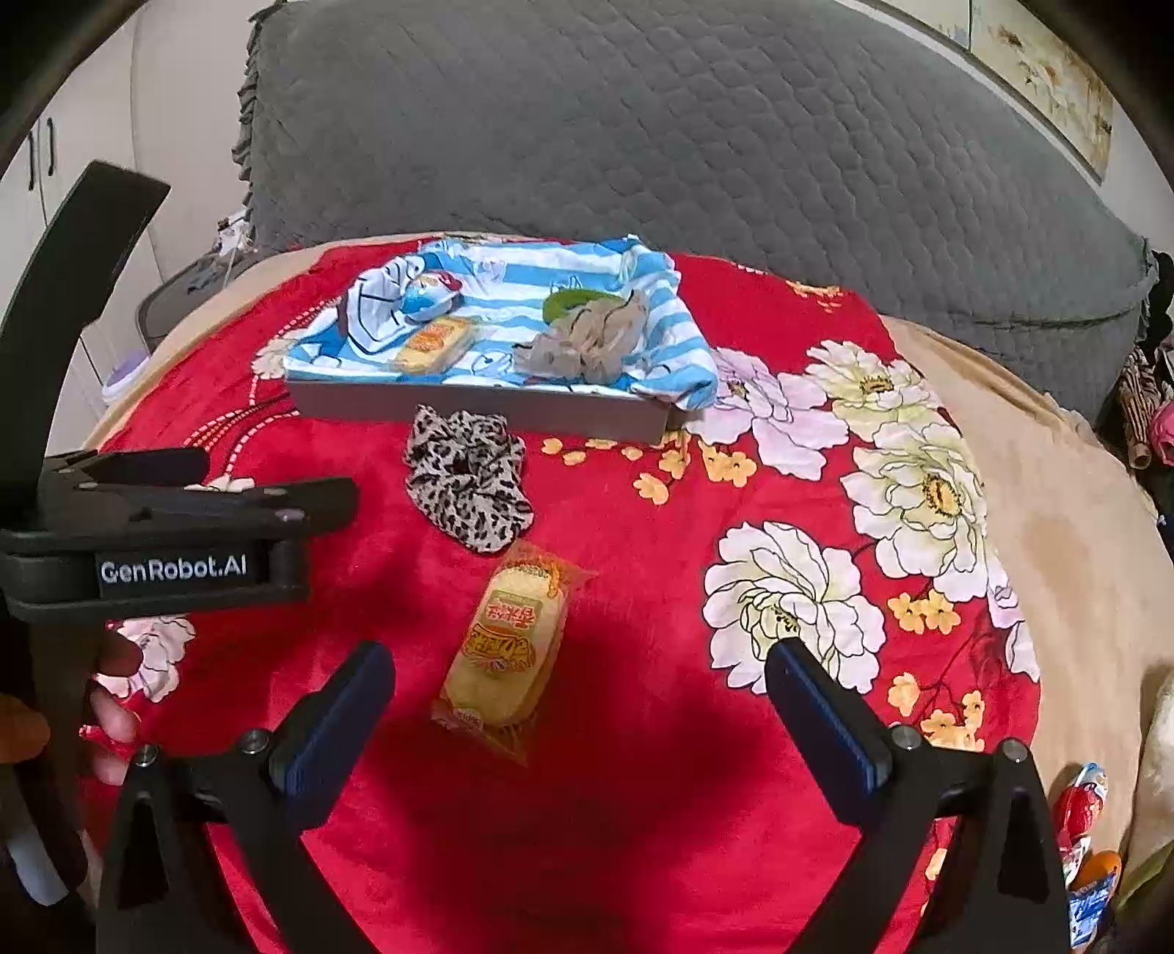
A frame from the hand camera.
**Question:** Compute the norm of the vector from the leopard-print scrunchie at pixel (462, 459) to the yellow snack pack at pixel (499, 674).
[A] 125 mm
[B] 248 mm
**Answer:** A

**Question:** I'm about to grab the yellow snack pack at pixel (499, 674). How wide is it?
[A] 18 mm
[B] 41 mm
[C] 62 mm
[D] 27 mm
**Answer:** B

